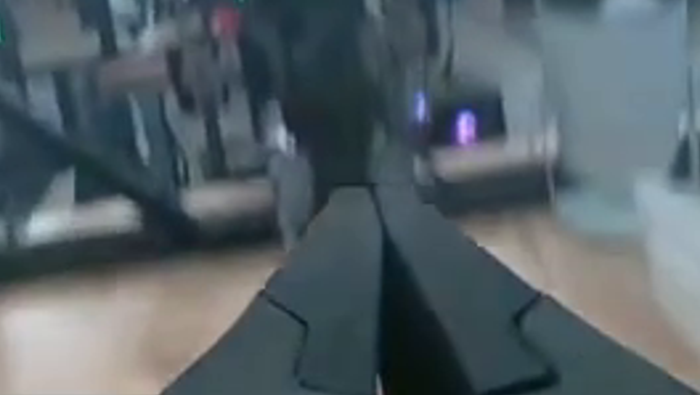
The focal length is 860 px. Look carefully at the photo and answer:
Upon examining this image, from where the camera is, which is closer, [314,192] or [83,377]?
[83,377]

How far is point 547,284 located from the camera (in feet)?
1.99

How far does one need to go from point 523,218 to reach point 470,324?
2.185 ft

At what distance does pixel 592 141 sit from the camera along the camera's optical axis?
0.65 metres

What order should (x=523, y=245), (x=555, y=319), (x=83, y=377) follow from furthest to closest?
(x=523, y=245), (x=83, y=377), (x=555, y=319)

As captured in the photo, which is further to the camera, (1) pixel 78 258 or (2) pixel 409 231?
(1) pixel 78 258

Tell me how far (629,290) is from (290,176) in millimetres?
278

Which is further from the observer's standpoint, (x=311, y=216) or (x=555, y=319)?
(x=311, y=216)

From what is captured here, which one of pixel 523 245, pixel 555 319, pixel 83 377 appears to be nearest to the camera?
pixel 555 319

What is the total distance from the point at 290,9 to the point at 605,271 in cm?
28.6

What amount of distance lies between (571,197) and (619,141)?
69 mm

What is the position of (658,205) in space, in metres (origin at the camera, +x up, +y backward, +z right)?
(-0.003, -0.506, 0.174)

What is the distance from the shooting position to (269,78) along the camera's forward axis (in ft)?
2.03

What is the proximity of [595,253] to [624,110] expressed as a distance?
106mm

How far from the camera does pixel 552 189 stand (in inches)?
28.45

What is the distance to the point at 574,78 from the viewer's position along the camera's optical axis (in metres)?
0.63

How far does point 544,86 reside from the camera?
2.191ft

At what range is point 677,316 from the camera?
52.3 cm

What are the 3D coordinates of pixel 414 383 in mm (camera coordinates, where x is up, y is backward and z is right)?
(-17, -84, 6)

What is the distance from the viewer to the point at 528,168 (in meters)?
0.75

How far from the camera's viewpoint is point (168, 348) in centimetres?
59.4

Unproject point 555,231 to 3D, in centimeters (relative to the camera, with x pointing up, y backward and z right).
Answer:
(-2.5, -69.4, 15.9)
